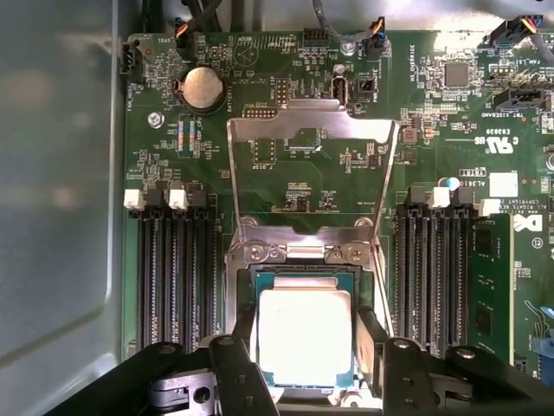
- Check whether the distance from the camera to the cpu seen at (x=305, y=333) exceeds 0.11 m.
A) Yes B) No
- A)
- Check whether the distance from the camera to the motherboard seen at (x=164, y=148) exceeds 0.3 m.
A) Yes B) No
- B)
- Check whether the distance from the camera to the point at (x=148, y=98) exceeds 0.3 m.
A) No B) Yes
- A)
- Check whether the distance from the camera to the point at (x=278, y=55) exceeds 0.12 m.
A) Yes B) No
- A)
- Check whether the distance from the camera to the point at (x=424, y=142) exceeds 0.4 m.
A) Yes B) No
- B)
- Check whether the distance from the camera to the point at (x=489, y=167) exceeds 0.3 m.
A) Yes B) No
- B)
